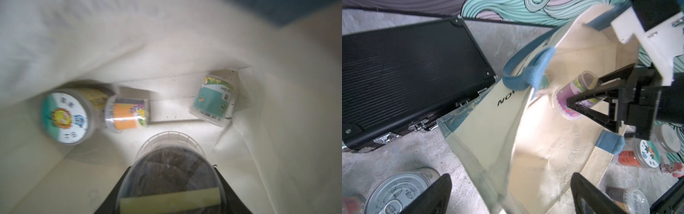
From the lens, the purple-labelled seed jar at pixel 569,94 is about 22.4cm away.
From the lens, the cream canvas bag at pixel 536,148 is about 31.0cm away.
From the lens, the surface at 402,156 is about 24.3cm away.
